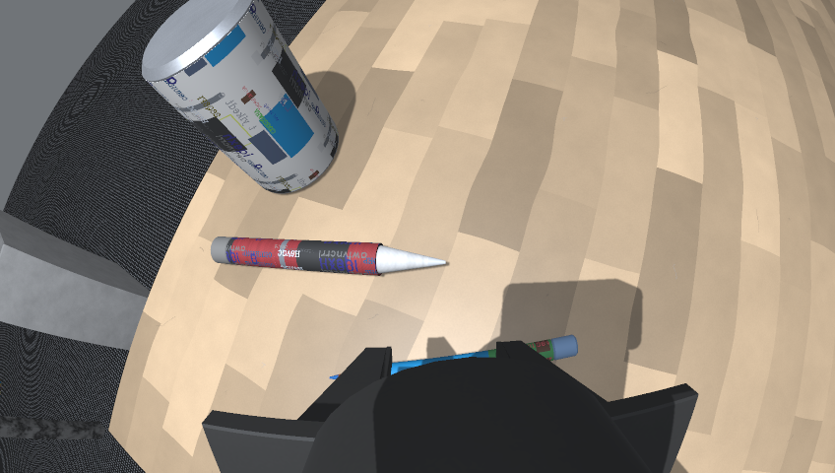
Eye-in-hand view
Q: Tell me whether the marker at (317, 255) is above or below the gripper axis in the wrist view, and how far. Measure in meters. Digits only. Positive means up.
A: 0.015
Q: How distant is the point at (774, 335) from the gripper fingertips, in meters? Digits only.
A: 0.206
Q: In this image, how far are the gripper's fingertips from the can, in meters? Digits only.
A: 0.137
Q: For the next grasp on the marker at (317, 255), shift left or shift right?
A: left
